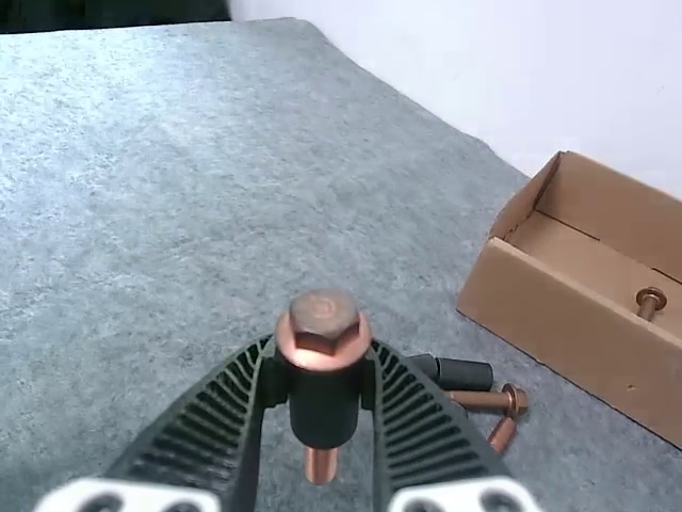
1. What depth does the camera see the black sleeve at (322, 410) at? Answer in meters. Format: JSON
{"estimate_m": 0.123}
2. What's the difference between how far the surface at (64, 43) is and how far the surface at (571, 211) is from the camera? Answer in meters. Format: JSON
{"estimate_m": 0.082}
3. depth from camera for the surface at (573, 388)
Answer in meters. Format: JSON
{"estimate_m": 0.318}
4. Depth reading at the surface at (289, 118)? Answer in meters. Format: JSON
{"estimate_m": 0.505}
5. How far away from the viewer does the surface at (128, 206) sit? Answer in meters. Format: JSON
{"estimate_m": 0.360}
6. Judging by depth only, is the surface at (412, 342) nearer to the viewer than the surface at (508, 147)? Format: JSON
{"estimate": true}
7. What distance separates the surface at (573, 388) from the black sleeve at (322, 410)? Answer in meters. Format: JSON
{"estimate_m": 0.253}
